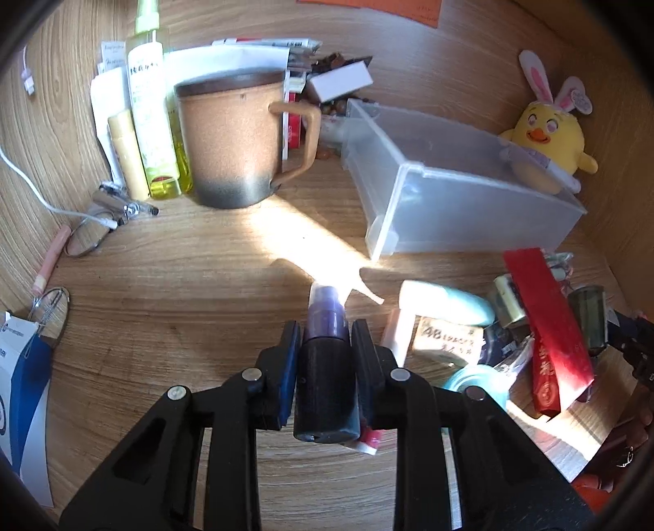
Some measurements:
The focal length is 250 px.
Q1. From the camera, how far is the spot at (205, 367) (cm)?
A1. 11.9cm.

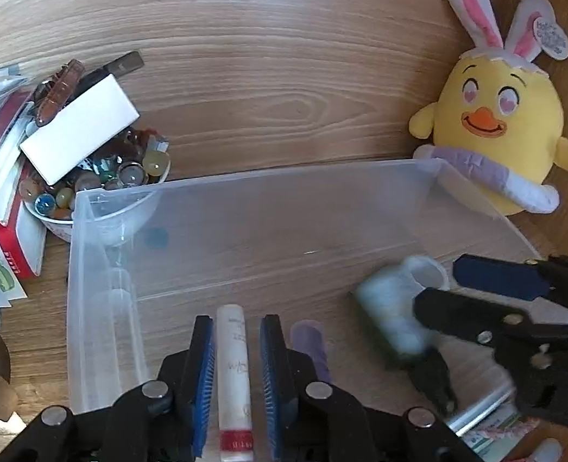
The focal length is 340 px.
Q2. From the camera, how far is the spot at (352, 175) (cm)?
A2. 21.1cm.

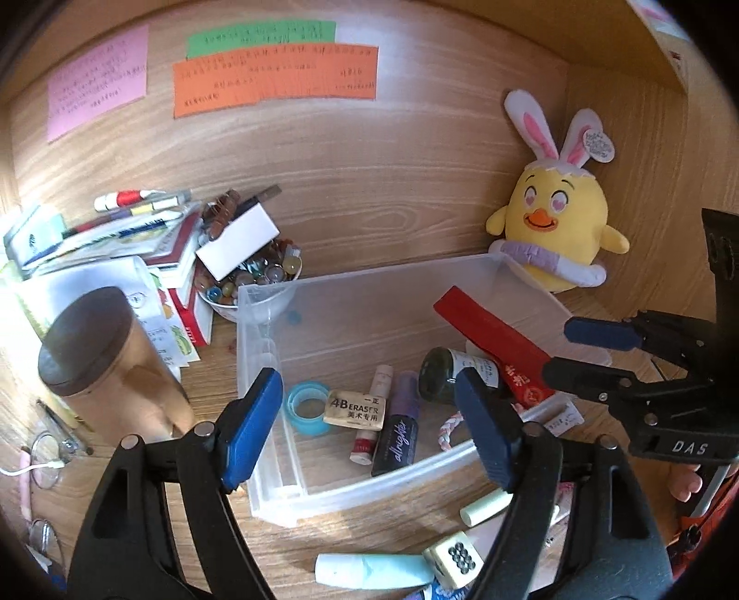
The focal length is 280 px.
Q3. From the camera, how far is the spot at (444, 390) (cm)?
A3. 18.0cm.

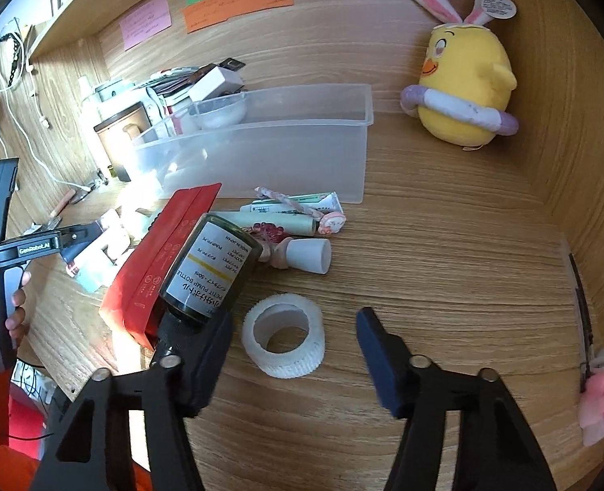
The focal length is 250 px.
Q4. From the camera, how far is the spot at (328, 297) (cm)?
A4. 14.6cm.

